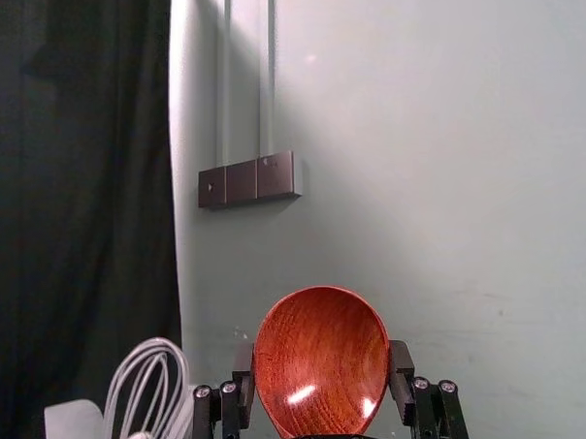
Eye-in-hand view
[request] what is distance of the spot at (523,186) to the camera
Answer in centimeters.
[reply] Somewhere near 58.8 centimeters.
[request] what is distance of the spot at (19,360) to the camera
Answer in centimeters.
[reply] Somewhere near 70.6 centimeters.
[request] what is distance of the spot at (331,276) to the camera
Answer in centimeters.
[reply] Somewhere near 74.8 centimeters.
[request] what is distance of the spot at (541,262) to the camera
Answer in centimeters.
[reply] Somewhere near 56.6 centimeters.
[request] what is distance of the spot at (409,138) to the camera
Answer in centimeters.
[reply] Somewhere near 68.9 centimeters.
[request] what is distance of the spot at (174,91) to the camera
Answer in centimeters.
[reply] Somewhere near 97.3 centimeters.
